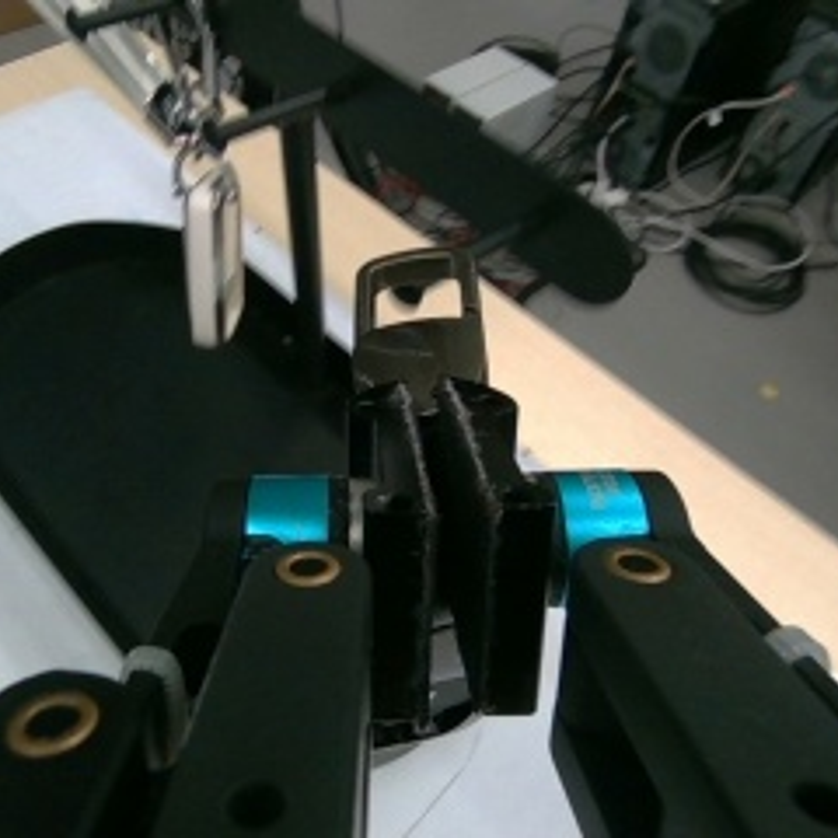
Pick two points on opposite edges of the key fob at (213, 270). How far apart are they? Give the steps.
Real span ≈ 6.5 cm
Edges: (209, 169), (217, 344)
Span in the image = √((217 − 209)² + (344 − 169)²) = 175 px
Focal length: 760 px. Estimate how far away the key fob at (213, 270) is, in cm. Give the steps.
Distance from the camera = focal length × real span / span in the image = 760 × 6.5 / 175 = 28.2 cm
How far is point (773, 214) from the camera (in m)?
1.39
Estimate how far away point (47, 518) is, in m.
0.32
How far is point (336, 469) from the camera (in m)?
0.34
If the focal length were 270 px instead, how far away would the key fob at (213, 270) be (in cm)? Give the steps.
Distance from the camera = focal length × real span / span in the image = 270 × 6.5 / 175 = 10.0 cm
